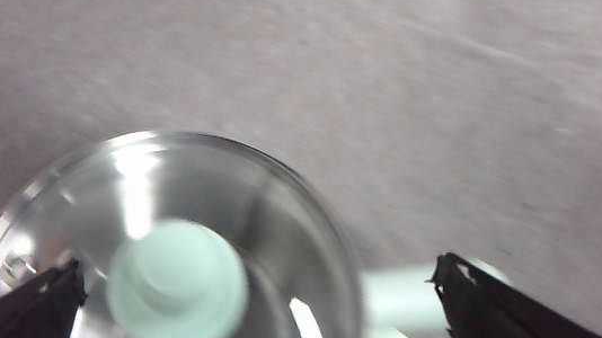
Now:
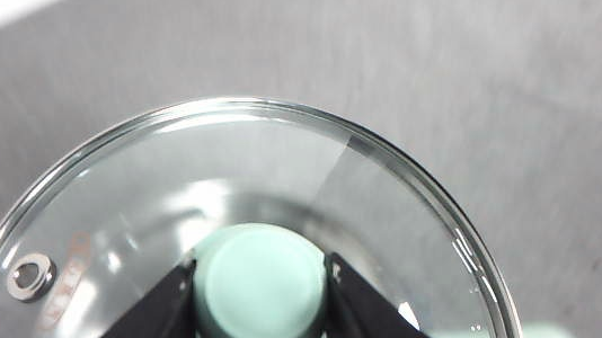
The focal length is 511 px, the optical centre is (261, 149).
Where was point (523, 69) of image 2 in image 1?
[459, 23]
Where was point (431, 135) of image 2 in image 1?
[374, 90]
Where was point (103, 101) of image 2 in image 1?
[36, 65]
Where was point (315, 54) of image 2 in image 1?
[257, 12]
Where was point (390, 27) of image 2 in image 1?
out of view
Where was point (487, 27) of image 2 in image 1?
out of view
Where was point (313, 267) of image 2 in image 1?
moved
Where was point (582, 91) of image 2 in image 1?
[514, 44]
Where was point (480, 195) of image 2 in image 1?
[421, 146]
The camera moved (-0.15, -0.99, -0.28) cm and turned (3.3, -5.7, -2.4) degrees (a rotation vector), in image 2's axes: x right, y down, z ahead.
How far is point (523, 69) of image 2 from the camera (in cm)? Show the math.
Same point in image 1: (459, 23)
Lens distortion: small
Corrected for the turn = (459, 23) rotated by (-3.3, 5.7, 2.4) degrees = (522, 59)
Disparity in y = 59 − 69 = -10 px
Pixels from centre = 59 − 149 = -90 px
Depth = (focal length × move down − pixels from centre × move ahead) / disparity = (511 × (-0.99) − (-90) × (-0.28)) / (-10) = (-505.89 − 25.2) / (-10) = -531.09 / (-10) = 53.1 cm
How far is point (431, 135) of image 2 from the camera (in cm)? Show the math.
Same point in image 1: (374, 90)
Lens distortion: small
Corrected for the turn = (374, 90) rotated by (-3.3, 5.7, 2.4) degrees = (430, 124)
Disparity in y = 124 − 135 = -11 px
Pixels from centre = 124 − 149 = -25 px
Depth = (focal length × move down − pixels from centre × move ahead) / disparity = (511 × (-0.99) − (-25) × (-0.28)) / (-11) = (-505.89 − 7) / (-11) = -512.89 / (-11) = 46.6 cm
